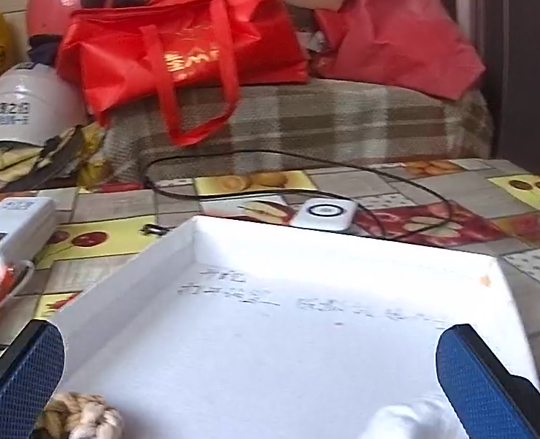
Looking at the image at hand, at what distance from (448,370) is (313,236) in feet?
0.801

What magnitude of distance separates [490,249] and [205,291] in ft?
0.934

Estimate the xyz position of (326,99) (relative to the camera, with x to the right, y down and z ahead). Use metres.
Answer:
(0.097, -0.203, 0.744)

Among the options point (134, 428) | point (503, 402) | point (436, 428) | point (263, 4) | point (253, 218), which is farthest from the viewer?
point (263, 4)

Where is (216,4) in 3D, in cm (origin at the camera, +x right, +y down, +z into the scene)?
(-8.2, -33.8, 65.1)

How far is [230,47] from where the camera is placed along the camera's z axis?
2.124ft

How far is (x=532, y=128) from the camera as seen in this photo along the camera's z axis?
84.2cm

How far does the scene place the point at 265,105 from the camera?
2.381ft

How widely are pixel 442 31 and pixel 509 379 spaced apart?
78.9 cm

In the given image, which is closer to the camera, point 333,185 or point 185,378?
point 185,378

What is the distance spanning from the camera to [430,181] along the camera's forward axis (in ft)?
2.007

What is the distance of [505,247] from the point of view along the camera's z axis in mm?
421

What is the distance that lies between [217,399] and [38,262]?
248 millimetres

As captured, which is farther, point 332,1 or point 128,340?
point 332,1

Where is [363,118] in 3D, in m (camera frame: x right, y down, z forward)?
(0.163, -0.175, 0.761)

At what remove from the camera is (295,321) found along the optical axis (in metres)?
0.298

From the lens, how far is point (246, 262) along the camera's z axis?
365 mm

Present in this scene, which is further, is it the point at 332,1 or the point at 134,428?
the point at 332,1

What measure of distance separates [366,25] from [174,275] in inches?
23.22

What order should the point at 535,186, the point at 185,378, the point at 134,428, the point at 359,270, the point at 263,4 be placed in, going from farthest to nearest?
the point at 263,4
the point at 535,186
the point at 359,270
the point at 185,378
the point at 134,428

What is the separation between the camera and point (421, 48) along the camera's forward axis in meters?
0.724

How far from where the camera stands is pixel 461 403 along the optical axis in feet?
0.307

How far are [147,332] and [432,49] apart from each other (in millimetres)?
688
